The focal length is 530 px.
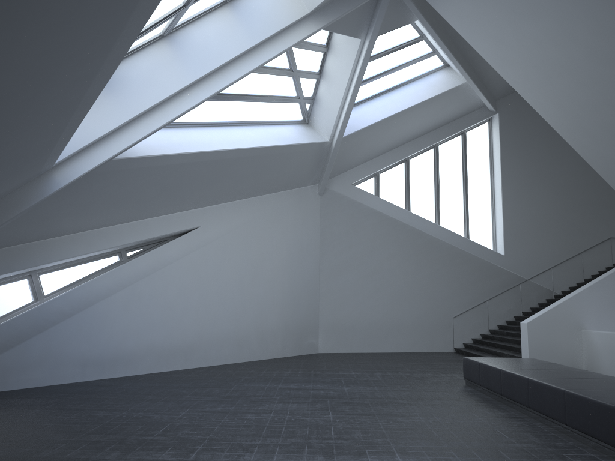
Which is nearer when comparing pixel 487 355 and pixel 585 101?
pixel 585 101

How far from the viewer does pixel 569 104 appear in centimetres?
1281

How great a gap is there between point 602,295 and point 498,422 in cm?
883

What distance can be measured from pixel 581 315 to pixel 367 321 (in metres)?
7.27

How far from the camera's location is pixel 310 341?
1811 centimetres

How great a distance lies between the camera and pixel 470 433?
22.2 ft

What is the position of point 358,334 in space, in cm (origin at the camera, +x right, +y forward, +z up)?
(183, 1898, -369)

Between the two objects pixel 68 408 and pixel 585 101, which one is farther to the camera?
pixel 585 101

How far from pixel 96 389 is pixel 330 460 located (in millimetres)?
6059

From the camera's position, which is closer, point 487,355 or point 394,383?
point 394,383

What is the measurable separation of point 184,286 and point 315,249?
6423mm

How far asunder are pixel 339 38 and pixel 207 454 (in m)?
12.5

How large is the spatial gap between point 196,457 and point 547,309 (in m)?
10.9

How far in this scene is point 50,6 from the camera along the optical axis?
306 centimetres

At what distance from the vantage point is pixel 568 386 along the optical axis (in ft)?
23.1

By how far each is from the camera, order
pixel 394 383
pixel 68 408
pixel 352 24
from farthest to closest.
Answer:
pixel 352 24 > pixel 394 383 > pixel 68 408

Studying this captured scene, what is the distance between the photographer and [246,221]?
15646mm

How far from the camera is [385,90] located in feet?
62.3

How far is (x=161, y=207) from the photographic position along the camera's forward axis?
1302cm

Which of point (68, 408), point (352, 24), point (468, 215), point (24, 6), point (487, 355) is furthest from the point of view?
point (468, 215)

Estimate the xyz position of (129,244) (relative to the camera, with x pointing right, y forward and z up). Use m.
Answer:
(-4.12, 12.32, -0.31)

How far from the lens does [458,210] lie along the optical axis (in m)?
21.4

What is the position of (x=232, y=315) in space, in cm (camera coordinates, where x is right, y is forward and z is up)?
(-208, 1485, -237)
